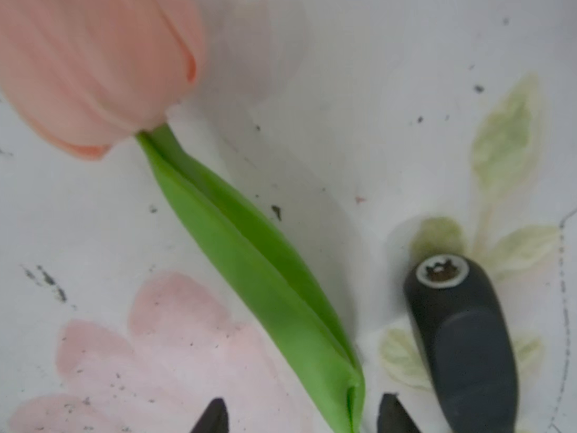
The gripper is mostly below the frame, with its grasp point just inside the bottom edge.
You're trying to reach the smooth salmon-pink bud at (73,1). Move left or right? left
